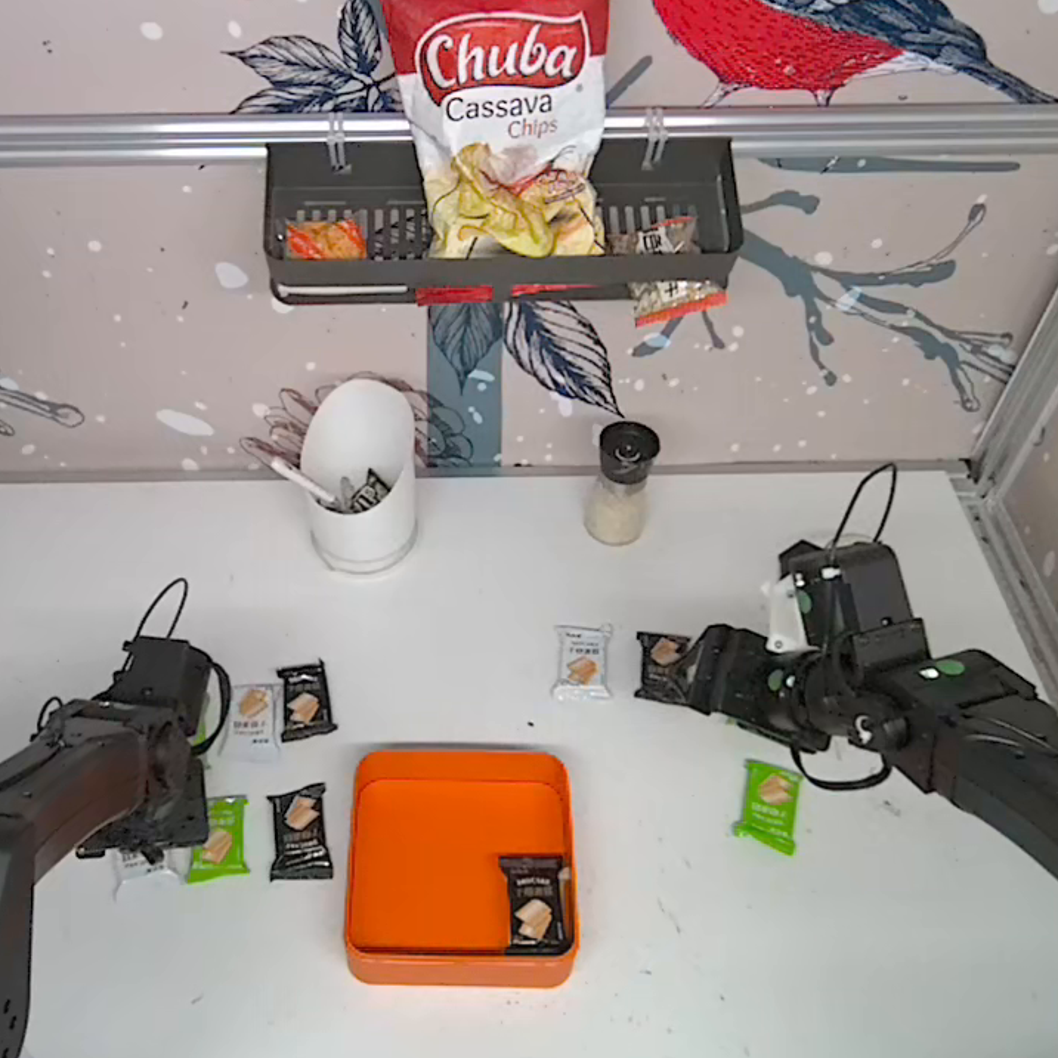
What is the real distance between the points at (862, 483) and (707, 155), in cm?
39.9
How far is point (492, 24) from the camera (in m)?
0.810
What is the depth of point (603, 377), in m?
1.209
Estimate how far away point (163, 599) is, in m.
0.827
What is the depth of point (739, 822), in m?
0.945
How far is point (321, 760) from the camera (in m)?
0.992
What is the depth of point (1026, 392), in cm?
116.3
